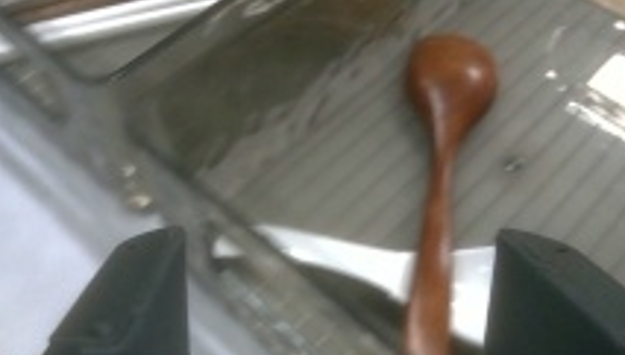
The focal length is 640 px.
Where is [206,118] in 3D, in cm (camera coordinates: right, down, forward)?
(-3.8, -2.1, 23.2)

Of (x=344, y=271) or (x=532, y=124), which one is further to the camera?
(x=532, y=124)

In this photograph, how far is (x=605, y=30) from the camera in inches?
12.93

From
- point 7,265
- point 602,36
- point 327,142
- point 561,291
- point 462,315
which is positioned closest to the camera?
point 561,291

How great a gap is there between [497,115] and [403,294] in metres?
0.11

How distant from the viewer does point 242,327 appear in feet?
0.74

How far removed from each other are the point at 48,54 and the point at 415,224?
5.81 inches

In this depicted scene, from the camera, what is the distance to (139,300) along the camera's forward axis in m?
0.08

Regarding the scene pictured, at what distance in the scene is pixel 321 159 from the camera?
0.27m

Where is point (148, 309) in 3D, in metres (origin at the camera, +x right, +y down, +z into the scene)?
(-0.020, 0.016, 0.076)

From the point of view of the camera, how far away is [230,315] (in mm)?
228

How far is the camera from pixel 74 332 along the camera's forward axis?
7.0 cm

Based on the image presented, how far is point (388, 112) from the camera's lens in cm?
29.1

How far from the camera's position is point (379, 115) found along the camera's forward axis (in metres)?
0.29

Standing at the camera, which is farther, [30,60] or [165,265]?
[30,60]

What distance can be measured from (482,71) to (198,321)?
161 millimetres

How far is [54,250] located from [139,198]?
39mm

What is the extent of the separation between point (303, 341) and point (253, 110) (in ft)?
0.33

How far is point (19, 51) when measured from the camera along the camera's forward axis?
8.71 inches

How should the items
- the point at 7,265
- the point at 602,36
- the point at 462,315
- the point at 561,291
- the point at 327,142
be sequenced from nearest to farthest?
the point at 561,291 → the point at 462,315 → the point at 7,265 → the point at 327,142 → the point at 602,36

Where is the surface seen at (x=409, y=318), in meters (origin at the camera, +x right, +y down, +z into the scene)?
(0.032, 0.047, 0.211)

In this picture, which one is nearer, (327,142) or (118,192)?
(118,192)

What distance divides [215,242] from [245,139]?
0.250 ft
